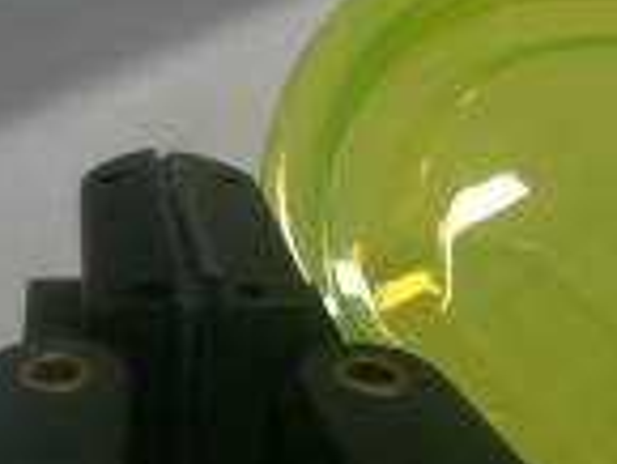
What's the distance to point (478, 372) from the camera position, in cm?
Looks like 16.8 cm.
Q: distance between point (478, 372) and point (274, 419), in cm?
Just about 8.9 cm.
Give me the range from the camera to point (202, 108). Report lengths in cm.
Approximately 18.7 cm.
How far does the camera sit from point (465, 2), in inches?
8.1 in.
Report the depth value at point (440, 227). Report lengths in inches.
Looks like 7.2 in.
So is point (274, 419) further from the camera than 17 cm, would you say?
Nope
